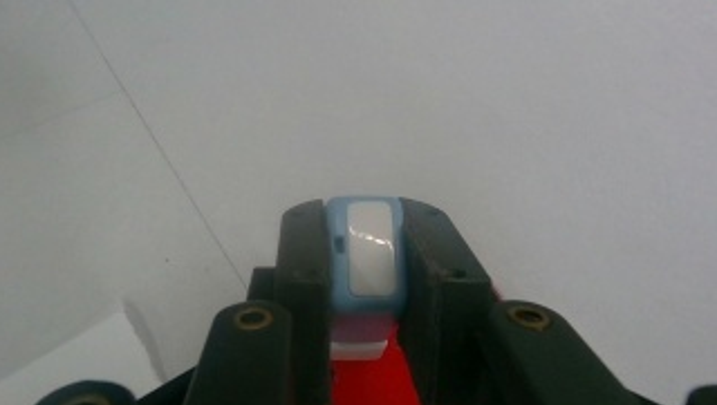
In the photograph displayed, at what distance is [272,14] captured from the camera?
234mm

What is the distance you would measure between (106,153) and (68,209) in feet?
0.09

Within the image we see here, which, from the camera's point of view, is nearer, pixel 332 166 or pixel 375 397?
pixel 375 397

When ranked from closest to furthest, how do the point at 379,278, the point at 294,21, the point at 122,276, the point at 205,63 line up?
the point at 379,278 < the point at 122,276 < the point at 205,63 < the point at 294,21

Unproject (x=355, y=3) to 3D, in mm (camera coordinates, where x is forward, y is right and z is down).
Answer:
(245, -2, -99)

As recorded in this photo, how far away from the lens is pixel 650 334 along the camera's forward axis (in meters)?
0.17

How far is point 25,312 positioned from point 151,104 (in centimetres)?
9.4

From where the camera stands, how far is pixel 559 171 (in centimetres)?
20.4

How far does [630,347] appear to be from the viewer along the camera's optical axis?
0.553 feet

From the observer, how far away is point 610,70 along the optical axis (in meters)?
0.24

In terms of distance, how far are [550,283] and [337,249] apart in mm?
114

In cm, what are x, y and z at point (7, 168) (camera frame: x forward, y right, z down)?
(17.4, -13.3, -1.3)

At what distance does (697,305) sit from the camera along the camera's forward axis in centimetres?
18.0

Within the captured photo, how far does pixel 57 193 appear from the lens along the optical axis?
171mm

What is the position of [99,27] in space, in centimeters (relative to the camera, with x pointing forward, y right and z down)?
(21.6, -12.0, -8.1)

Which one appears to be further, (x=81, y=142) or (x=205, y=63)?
(x=205, y=63)

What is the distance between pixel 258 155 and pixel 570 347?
147 millimetres

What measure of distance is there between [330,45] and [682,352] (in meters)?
0.18

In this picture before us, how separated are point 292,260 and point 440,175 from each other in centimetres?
12.5

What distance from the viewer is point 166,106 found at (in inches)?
7.79

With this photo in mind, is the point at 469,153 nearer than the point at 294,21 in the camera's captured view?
Yes

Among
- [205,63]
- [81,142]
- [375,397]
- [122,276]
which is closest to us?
[375,397]

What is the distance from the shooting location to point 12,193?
169 mm
